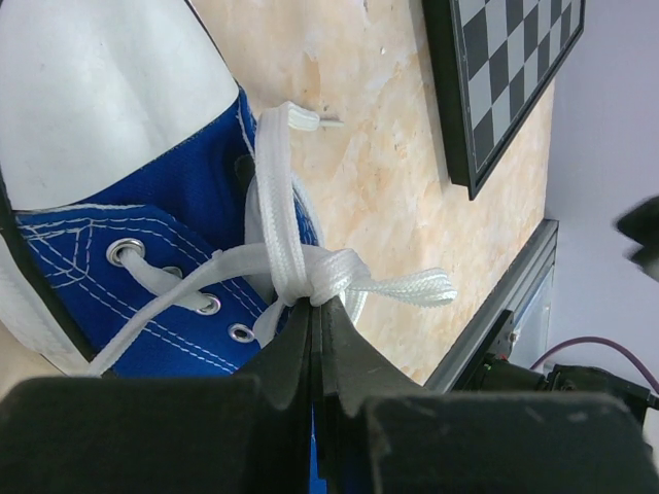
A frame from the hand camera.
**Question:** Find the real distance, not the image one, between the spot at [3, 203] and the spot at [10, 39].
**Answer:** approx 1.3 in

**Question:** Camera-to-spot at [354, 366] range?
**Answer:** 3.4 in from the camera.

**Question:** Any idea how far the spot at [354, 366] is from the spot at [645, 122]?
**Answer:** I get 24.6 in.

**Question:** So how far away from us is the spot at [239, 46] in this picture?
**Answer:** 6.9 in, roughly.

**Question:** How far back from the lens is the spot at [10, 39]?
**Answer:** That's 3.4 in.

**Question:** I need to know: is the spot at [645, 122] nearer the camera than the spot at [358, 249] is? Write 1 for yes and 0 for no.
**Answer:** 0

**Question:** How much distance separates the camera from the spot at [3, 203]?
**Answer:** I'd say 3.8 in.

